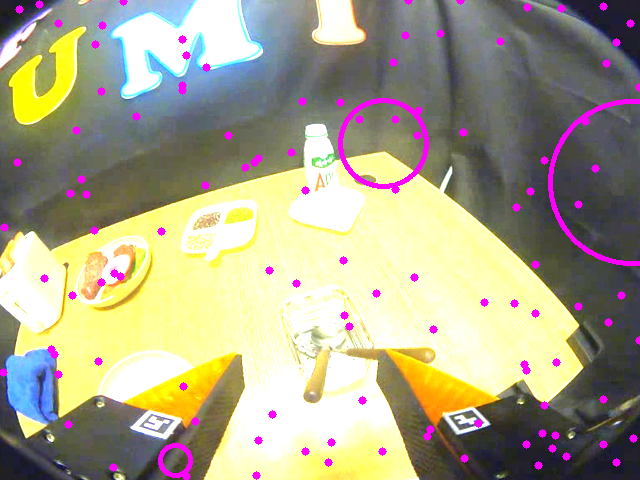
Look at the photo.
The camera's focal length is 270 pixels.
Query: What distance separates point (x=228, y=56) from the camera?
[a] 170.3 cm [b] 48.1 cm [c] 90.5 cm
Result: [b]
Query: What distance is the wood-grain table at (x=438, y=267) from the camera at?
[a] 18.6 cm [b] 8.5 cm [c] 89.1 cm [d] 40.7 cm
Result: [d]
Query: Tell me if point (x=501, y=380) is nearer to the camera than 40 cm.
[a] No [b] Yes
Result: [b]
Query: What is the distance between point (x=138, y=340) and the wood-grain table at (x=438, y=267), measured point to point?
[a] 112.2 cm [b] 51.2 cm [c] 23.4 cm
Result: [b]
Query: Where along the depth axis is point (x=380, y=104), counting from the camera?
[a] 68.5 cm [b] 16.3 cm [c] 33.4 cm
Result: [a]
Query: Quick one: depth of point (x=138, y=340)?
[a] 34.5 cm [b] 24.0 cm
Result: [a]
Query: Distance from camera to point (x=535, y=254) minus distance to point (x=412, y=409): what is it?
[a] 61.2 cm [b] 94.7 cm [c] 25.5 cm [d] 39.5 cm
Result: [d]
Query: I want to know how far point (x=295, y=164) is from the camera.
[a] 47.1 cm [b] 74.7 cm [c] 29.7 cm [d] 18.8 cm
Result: [b]
